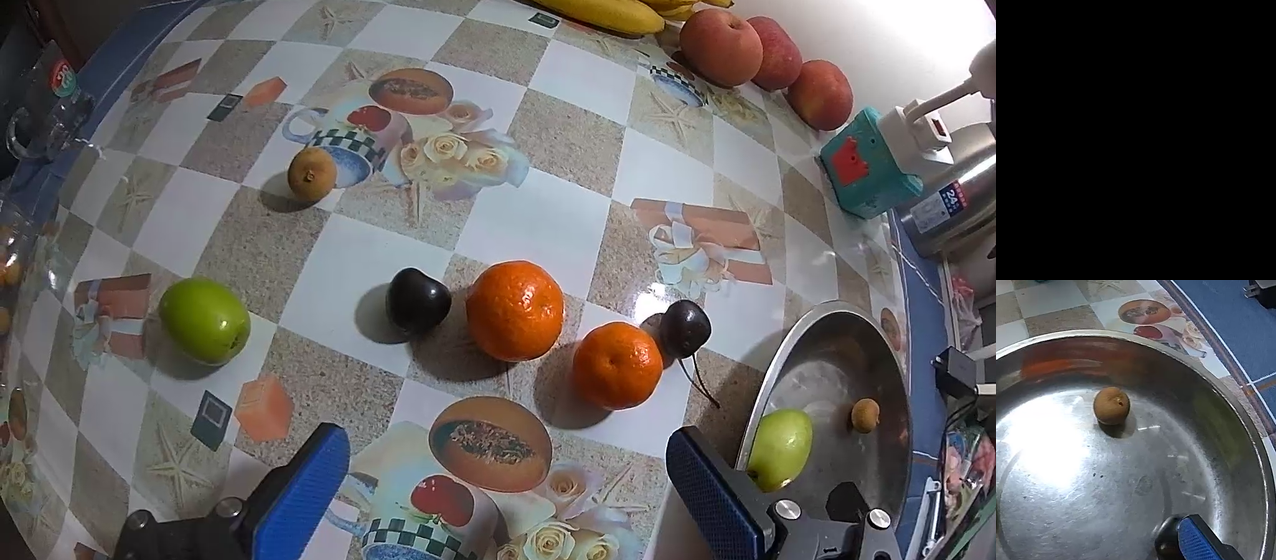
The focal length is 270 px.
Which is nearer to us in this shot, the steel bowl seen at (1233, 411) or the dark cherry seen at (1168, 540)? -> the dark cherry
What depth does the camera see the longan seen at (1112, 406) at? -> 167mm
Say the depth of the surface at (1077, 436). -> 178mm
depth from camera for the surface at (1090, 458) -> 171mm
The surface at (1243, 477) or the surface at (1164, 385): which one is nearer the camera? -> the surface at (1243, 477)
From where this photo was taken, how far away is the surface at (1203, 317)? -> 257mm
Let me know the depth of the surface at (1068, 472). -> 165mm
